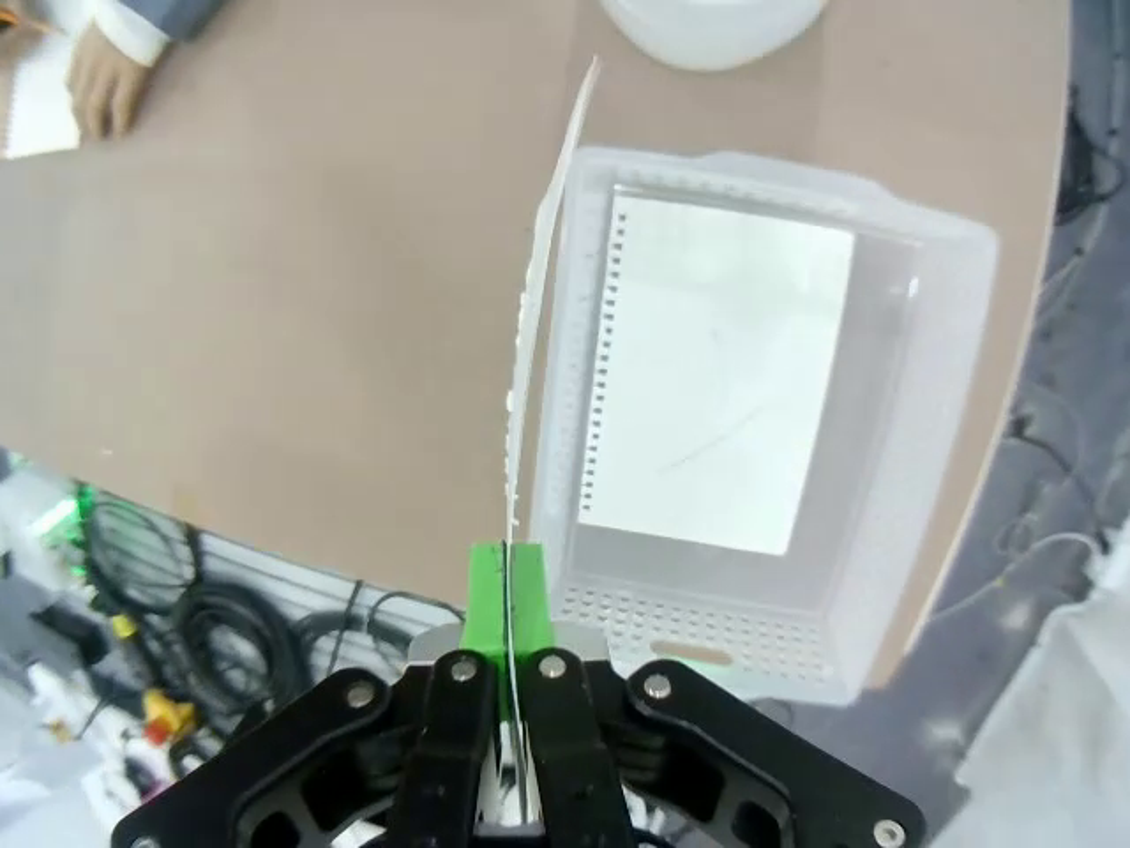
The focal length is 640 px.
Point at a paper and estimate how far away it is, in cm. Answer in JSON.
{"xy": [724, 301], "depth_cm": 35.8}
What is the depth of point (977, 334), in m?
0.27
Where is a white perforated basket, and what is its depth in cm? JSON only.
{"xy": [790, 626], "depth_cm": 40.7}
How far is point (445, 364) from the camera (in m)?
0.41
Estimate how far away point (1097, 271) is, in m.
1.00
